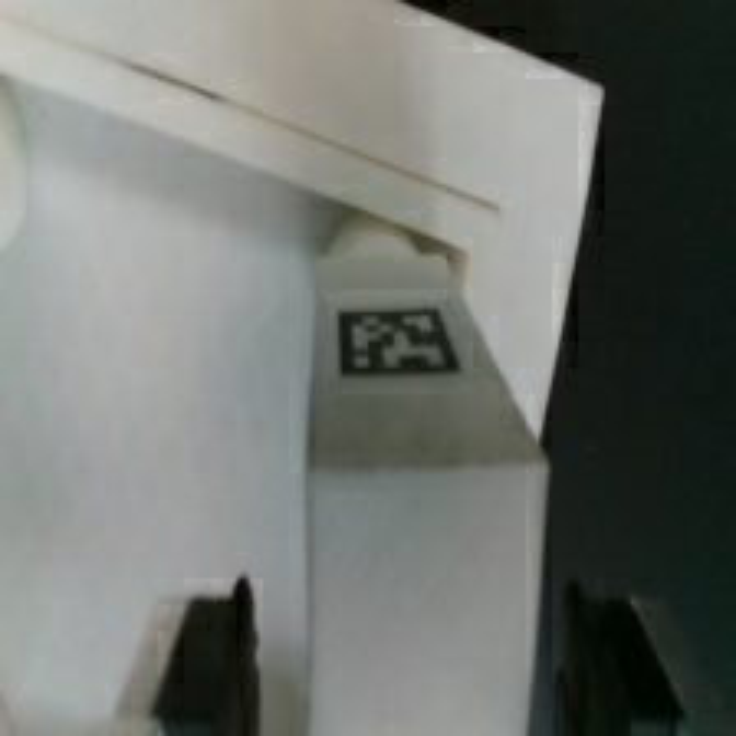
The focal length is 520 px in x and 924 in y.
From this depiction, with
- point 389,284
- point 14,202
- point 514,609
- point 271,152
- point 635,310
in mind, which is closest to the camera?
point 514,609

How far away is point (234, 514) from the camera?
0.170m

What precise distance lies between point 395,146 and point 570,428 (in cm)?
8.7

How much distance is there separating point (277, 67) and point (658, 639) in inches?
3.90

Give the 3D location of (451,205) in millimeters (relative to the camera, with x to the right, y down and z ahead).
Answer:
(20, -22, 129)

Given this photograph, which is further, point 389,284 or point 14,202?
point 14,202

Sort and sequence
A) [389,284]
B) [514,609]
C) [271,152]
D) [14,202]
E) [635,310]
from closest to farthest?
[514,609], [389,284], [271,152], [14,202], [635,310]

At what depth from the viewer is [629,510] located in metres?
0.180

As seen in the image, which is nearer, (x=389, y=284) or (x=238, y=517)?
(x=389, y=284)

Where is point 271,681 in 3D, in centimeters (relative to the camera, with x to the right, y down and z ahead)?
(-3.6, 6.3, 18.2)

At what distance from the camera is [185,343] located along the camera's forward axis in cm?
15.8

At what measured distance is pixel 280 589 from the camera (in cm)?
17.6

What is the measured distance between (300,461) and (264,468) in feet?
0.038

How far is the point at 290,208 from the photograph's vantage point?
153 millimetres

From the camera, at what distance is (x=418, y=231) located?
0.131 meters

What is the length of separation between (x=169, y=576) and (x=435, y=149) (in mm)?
117

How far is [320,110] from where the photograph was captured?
123mm

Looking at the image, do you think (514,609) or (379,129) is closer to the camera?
(514,609)

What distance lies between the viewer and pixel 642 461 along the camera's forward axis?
0.177m

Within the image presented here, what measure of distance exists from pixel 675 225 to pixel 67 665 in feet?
0.702

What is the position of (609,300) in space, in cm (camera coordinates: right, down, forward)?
(7.5, -1.1, 16.6)

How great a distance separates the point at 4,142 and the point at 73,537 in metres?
0.071

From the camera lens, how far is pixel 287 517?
171mm
